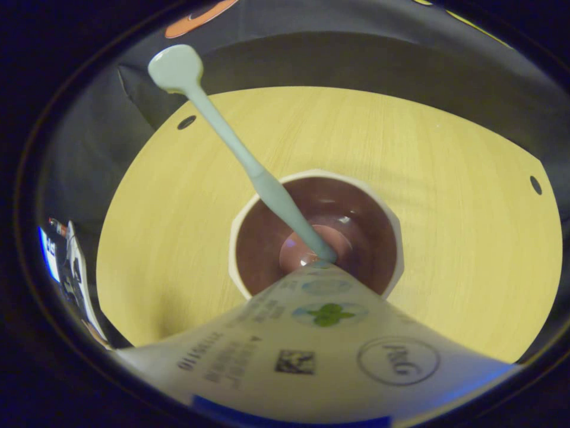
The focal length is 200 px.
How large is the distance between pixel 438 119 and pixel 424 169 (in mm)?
168

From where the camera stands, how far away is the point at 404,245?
17.8 centimetres

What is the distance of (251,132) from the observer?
29.1 cm

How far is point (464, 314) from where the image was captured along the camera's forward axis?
12.4 centimetres

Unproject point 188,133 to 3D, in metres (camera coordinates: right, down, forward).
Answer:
(-0.208, -0.192, 0.340)

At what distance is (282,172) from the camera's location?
245 mm

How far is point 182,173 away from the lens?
0.291 metres

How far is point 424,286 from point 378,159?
0.187 metres

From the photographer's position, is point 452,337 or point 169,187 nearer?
point 452,337

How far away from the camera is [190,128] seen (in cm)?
34.6

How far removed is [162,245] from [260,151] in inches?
8.32

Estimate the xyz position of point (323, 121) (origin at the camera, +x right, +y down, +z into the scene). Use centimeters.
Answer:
(5.4, -16.5, 27.1)

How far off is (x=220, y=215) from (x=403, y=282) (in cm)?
23.1

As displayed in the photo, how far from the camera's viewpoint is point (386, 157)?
0.225 metres

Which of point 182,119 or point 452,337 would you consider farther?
point 182,119

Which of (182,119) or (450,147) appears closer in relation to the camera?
(450,147)

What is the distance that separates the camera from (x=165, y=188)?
0.289m
